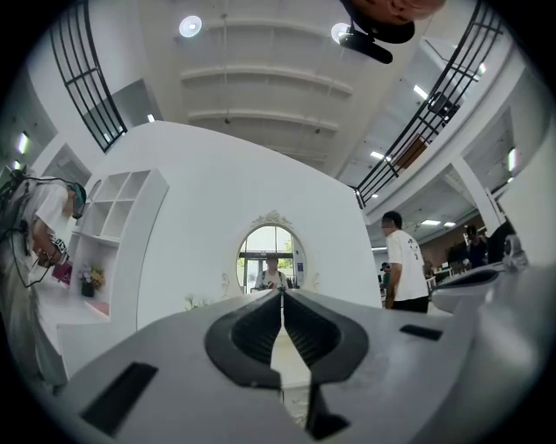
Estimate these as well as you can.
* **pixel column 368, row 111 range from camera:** 2.7 m
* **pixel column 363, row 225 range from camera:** 1.1 m
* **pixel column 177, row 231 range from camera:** 0.8 m
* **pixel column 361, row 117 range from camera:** 3.0 m
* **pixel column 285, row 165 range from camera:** 1.3 m
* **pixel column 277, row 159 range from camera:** 1.3 m
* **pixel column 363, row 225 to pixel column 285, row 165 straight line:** 1.0 m
